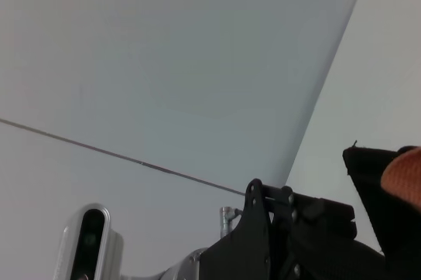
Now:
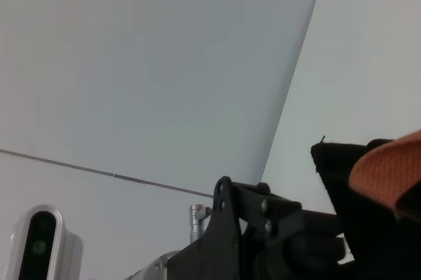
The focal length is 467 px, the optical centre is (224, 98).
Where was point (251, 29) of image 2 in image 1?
[287, 32]
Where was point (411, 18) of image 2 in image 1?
out of view
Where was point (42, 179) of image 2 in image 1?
[76, 162]
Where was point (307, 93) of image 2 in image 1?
[338, 98]
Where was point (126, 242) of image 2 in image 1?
[151, 229]
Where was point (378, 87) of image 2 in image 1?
[411, 96]
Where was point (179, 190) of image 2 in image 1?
[205, 183]
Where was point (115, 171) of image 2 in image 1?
[146, 159]
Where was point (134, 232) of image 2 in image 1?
[159, 220]
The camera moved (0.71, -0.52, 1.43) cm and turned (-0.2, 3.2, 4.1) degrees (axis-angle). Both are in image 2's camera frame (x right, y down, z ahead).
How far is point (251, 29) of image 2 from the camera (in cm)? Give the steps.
Match in image 1: (287, 32)
Lens distortion: small
Without the rotation = (287, 32) rotated by (0.2, -3.2, -4.1) degrees = (256, 27)
Disparity in x = 256 - 251 = 5 px, too small to triangulate
Depth ≈ 66.0 cm
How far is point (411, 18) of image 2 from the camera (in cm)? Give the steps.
Match in image 1: out of view, so can't triangulate
Depth ≈ 47.6 cm
